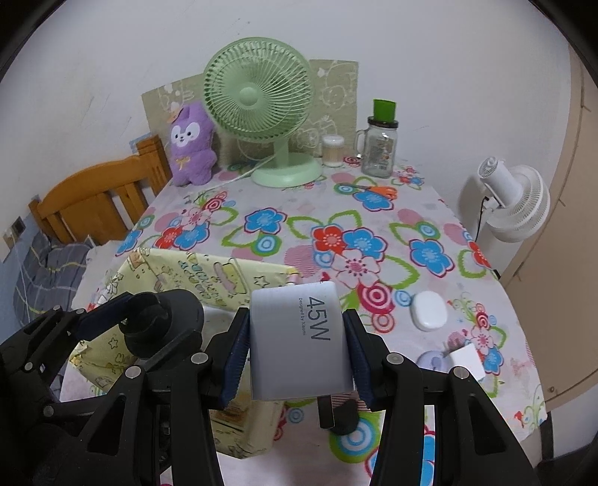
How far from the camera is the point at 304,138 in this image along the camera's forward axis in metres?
0.571

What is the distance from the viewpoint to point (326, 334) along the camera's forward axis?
9.8 centimetres

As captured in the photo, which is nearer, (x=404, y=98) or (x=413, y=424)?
(x=413, y=424)

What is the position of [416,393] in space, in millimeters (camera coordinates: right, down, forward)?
(38, 44, 56)

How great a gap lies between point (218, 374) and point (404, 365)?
2.63 inches

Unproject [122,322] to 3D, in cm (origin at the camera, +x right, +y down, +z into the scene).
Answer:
(-12.7, 4.8, 12.7)

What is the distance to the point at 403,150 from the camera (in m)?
0.584

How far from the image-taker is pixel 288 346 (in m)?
0.097

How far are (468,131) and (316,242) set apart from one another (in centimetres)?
66.2

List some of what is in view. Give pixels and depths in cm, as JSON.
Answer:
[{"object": "small white cube", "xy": [467, 360], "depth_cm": 17.9}]

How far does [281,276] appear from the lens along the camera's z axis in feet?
0.648

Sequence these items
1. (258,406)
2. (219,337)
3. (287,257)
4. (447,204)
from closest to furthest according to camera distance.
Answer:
(219,337) → (258,406) → (287,257) → (447,204)

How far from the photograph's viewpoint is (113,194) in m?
0.620

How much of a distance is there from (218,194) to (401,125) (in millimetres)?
533

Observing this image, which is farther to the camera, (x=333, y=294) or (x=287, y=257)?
(x=287, y=257)

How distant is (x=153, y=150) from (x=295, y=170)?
16.50 inches

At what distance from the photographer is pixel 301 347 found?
0.313 ft

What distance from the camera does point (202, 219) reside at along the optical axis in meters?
0.416
